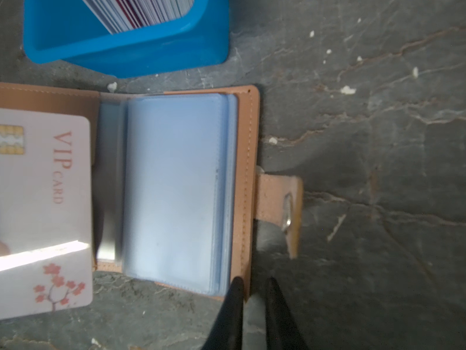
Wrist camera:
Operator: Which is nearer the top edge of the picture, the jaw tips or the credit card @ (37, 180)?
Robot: The credit card @ (37, 180).
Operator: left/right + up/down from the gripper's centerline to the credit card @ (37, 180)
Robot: 102 mm left, then 45 mm up.
